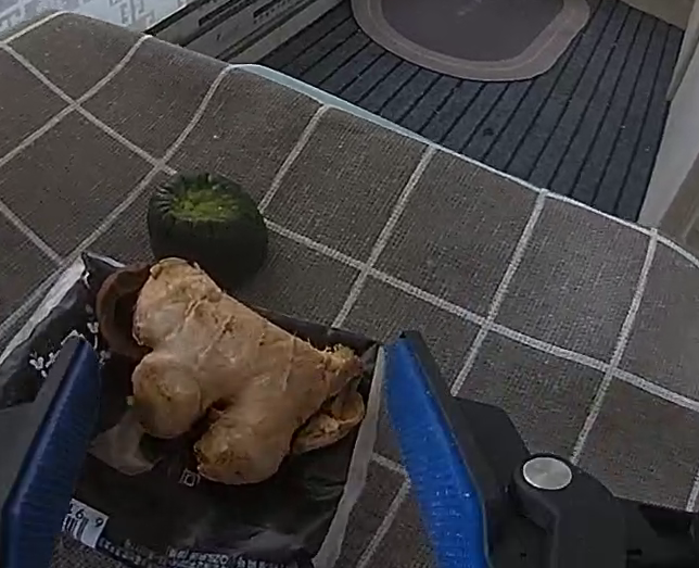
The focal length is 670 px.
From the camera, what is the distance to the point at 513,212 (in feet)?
0.543

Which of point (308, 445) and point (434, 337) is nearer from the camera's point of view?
point (308, 445)

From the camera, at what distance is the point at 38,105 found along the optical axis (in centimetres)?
16.9

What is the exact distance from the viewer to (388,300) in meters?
0.160

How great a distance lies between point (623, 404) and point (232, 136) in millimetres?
123

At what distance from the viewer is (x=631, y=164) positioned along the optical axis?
2.979 feet

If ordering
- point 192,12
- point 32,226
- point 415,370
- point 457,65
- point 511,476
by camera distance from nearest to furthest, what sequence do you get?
point 511,476, point 415,370, point 32,226, point 192,12, point 457,65

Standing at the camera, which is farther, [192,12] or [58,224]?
[192,12]

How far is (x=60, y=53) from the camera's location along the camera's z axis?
18.1 centimetres

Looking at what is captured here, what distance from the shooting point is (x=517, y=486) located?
8.1 cm

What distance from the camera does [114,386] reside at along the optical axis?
4.64 inches

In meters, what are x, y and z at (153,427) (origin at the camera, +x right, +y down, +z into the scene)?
(-0.034, 0.026, 0.113)

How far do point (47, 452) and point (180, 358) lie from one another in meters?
0.033

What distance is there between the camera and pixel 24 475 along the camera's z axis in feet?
0.260

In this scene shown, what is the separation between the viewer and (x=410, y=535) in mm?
130

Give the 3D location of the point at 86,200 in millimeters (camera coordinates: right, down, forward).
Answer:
(-69, -21, 164)

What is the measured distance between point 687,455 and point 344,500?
0.081m

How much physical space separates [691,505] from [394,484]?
2.76 inches

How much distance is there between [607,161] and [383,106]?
1.107ft

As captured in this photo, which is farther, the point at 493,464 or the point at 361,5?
the point at 361,5

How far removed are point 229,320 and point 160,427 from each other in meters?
0.023

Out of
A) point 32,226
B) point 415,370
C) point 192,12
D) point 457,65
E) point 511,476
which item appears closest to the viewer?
point 511,476

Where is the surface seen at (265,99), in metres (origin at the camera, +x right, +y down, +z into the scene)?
(-0.023, -0.052, 0.181)
